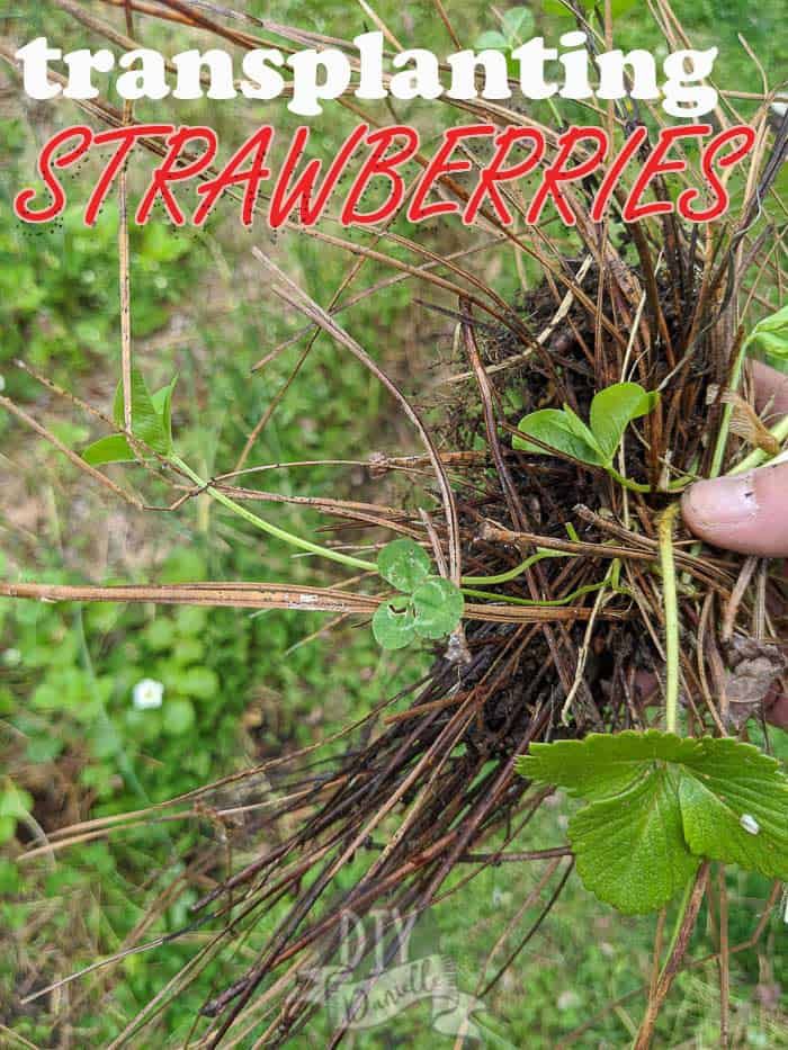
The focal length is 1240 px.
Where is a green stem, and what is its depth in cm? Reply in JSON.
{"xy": [671, 616], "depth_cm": 22.8}
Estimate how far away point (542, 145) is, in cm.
25.4
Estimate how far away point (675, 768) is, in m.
0.218
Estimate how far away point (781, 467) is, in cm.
24.2
